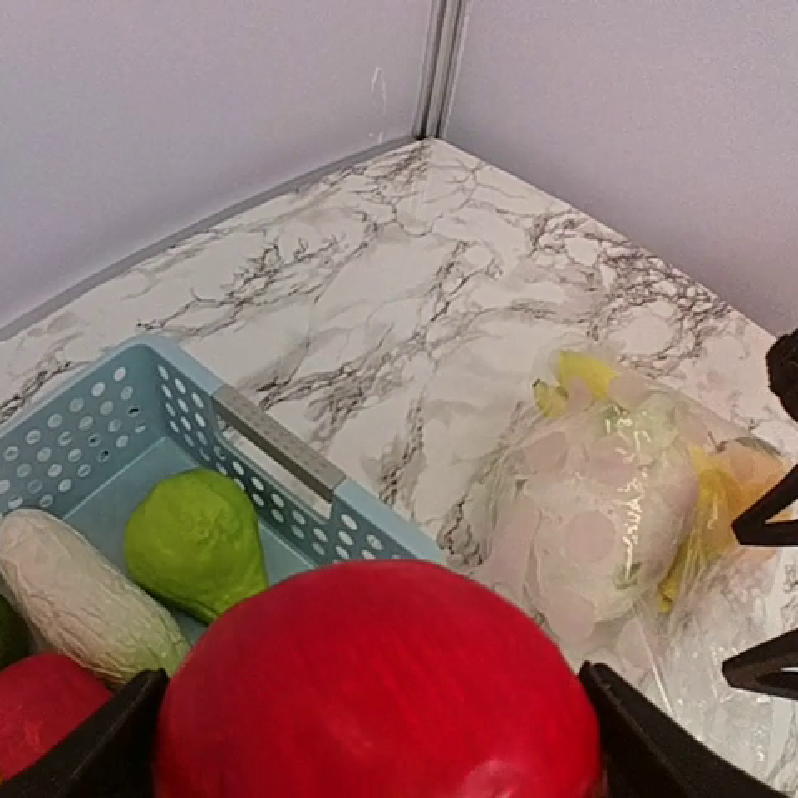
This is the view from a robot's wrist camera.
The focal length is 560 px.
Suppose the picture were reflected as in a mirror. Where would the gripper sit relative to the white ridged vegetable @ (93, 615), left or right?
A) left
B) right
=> A
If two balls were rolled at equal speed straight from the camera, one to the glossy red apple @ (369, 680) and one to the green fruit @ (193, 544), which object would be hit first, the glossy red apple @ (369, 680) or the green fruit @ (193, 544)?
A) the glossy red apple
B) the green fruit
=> A
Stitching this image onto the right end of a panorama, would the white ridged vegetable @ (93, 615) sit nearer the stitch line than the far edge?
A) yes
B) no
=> A
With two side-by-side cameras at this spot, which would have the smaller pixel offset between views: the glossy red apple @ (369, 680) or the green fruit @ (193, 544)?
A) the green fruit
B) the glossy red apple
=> A
